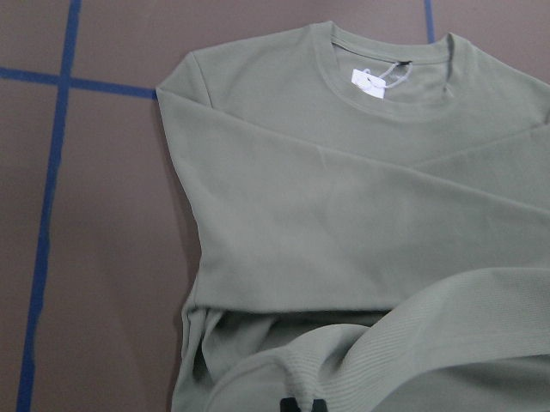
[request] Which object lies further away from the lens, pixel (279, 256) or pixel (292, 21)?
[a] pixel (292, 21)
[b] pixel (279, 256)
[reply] a
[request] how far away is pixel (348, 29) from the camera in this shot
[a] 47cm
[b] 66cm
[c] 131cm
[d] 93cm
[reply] a
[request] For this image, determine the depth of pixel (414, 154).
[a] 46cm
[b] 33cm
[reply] a
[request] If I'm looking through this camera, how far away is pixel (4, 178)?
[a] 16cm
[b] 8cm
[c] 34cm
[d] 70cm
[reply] c
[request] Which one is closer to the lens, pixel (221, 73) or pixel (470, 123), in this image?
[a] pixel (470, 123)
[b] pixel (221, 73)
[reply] b
